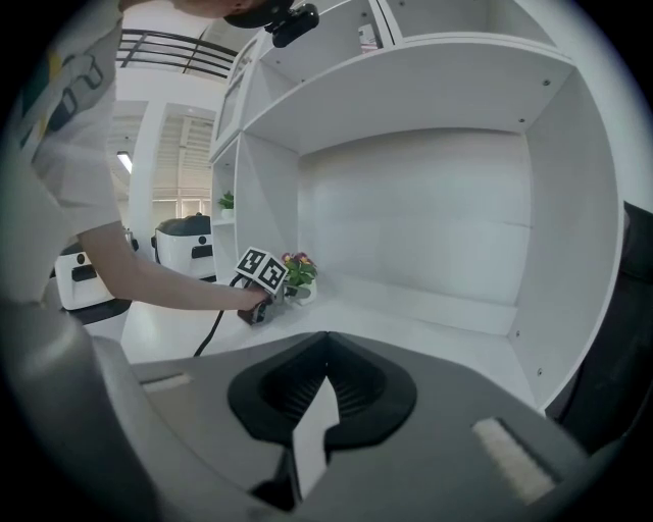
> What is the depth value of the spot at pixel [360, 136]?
370 mm
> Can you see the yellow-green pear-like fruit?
no
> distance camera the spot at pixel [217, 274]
570 mm
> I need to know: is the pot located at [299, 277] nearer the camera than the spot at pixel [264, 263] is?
no
